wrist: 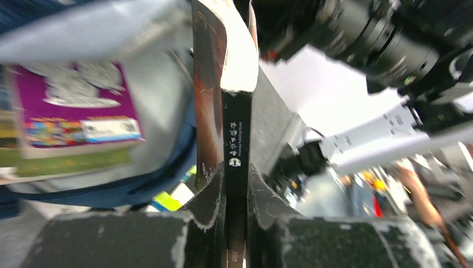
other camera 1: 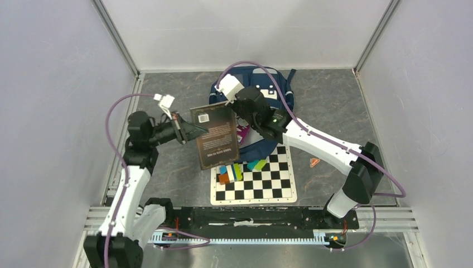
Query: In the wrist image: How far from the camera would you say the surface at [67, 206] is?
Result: approx. 29.2 centimetres
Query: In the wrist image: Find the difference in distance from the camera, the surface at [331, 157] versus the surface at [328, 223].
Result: approx. 52.5 centimetres
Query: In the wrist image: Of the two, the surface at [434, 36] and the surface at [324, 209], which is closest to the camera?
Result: the surface at [434, 36]
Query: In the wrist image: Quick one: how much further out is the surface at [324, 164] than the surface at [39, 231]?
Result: approx. 30.1 centimetres
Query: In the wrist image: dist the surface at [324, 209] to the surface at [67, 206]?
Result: approx. 69.7 centimetres
